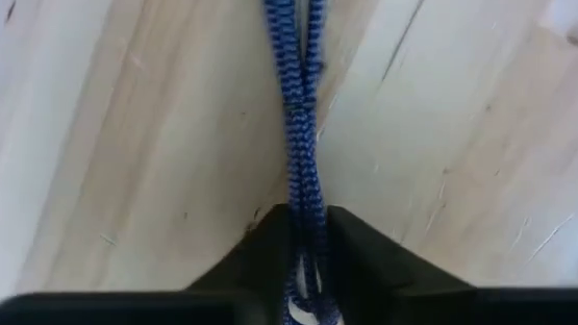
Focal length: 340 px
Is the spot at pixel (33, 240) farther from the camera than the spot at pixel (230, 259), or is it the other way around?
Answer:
The spot at pixel (33, 240)
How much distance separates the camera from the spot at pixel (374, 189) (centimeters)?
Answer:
10.3 cm
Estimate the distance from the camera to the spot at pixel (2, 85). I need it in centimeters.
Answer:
9.5 cm
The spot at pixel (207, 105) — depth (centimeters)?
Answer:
9.8 cm
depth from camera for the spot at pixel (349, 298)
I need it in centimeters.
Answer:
8.6 cm
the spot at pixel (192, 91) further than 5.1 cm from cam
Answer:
Yes
